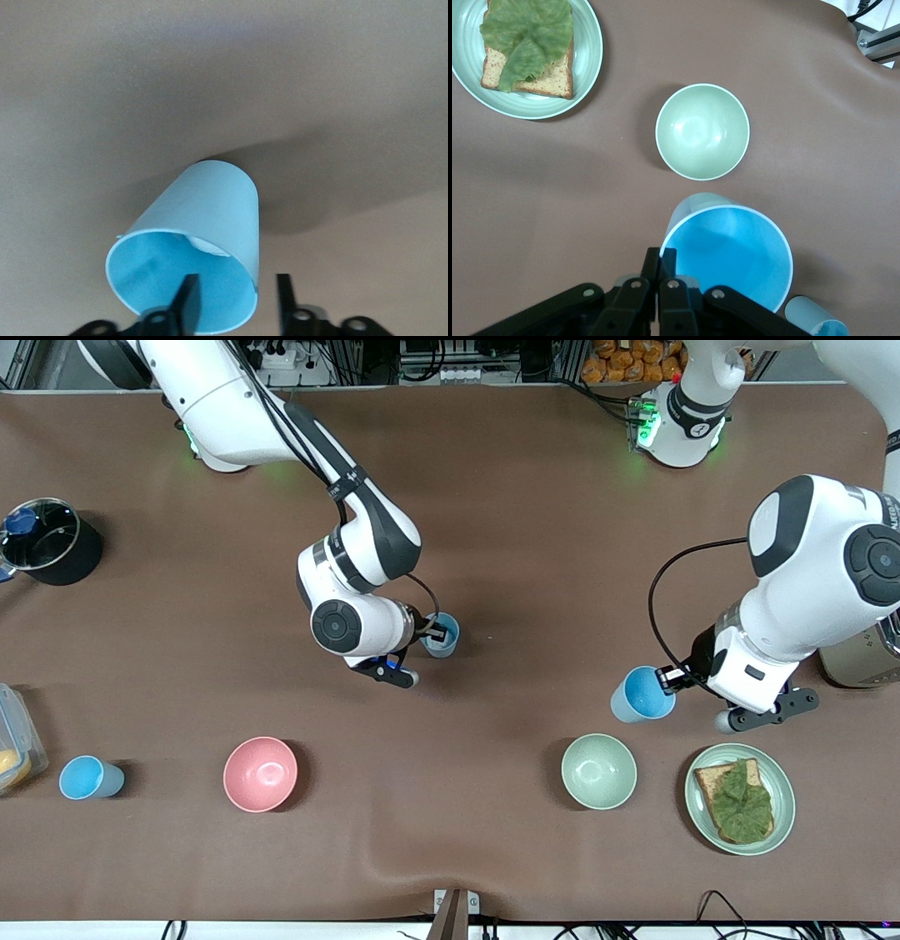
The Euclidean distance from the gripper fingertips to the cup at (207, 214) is 1.8 inches.
